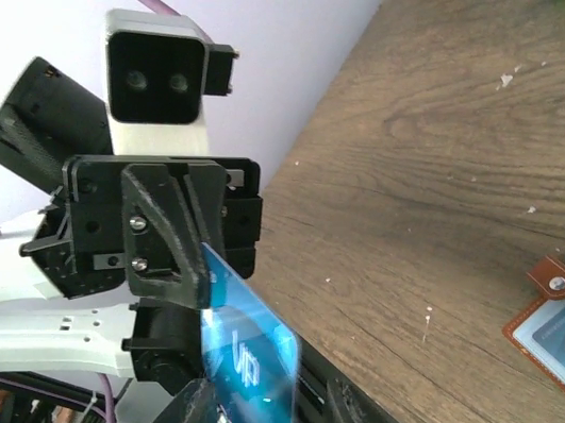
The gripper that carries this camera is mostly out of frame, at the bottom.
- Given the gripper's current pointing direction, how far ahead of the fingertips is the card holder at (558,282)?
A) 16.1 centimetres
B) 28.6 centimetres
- A
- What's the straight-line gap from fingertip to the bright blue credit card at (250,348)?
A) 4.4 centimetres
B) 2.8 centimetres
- B
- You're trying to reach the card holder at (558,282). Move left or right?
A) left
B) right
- B
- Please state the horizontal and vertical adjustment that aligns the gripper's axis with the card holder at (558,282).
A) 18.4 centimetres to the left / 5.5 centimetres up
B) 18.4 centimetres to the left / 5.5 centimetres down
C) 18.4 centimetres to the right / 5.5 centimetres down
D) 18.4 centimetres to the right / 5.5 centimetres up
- C
